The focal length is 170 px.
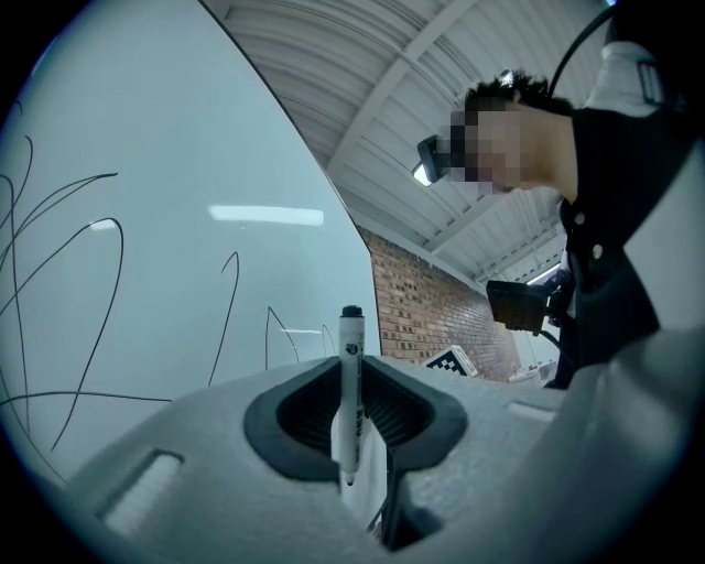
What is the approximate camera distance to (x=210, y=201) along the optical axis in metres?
0.12

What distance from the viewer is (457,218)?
1.95 metres

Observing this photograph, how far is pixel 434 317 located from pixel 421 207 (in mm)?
1307

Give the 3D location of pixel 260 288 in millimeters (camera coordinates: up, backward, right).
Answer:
(-8, -160, -96)

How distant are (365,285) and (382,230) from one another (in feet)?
4.86

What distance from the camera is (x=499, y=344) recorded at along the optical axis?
2.35 meters

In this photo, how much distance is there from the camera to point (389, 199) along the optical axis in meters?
1.79

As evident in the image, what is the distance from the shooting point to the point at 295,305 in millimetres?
207

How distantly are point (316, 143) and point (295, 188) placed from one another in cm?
148.8

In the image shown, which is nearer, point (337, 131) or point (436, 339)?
point (337, 131)

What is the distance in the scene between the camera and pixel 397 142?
125.1 cm

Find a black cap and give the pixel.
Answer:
(351, 312)

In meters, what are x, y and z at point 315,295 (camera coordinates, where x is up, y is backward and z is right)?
(-0.024, -0.259, -0.059)

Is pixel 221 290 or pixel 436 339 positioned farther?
pixel 436 339

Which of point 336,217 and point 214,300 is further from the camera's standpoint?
point 336,217

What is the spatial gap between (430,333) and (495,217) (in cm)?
186.6

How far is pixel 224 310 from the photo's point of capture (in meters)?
0.12

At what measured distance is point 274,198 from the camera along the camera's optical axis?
214 millimetres
